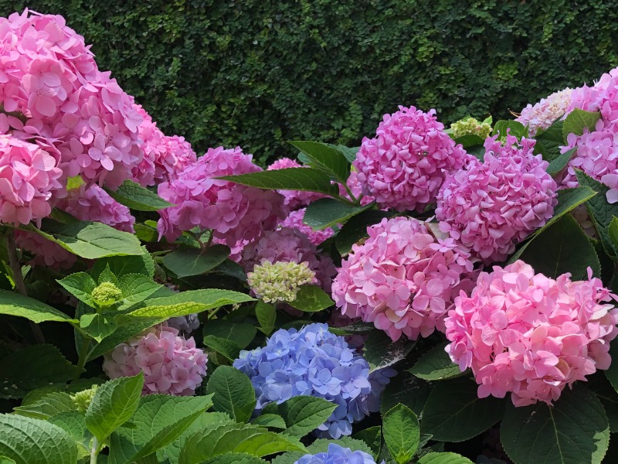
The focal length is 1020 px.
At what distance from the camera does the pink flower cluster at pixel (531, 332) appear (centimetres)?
About 91.1 centimetres.

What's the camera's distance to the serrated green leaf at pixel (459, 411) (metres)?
About 0.997 metres.

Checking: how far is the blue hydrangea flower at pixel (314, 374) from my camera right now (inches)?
About 40.5 inches.

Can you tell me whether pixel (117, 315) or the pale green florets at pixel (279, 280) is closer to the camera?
Pixel (117, 315).

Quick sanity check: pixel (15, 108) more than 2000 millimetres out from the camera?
No.

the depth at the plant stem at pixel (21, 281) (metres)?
About 1.020 metres.

